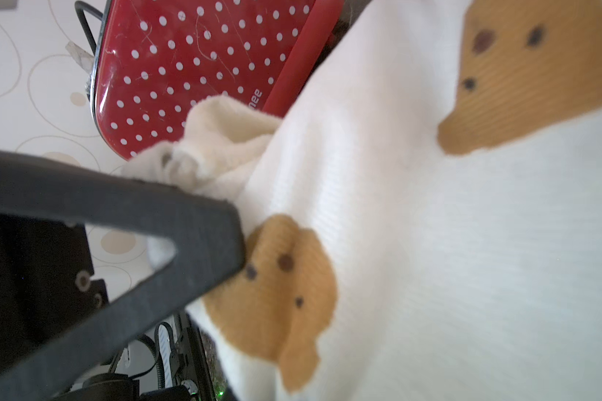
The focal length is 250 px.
Would the white pillowcase at (461, 259) need a longer hook than the red polka-dot toaster at (195, 62) to pull it in to the camera? no
Is it accurate to tell a viewer of this photo that the red polka-dot toaster at (195, 62) sits on the left side of the white pillowcase at (461, 259)? yes
If I slice the image with a vertical cut through the gripper, which piece, right or left, would contain the red polka-dot toaster at (195, 62)? left
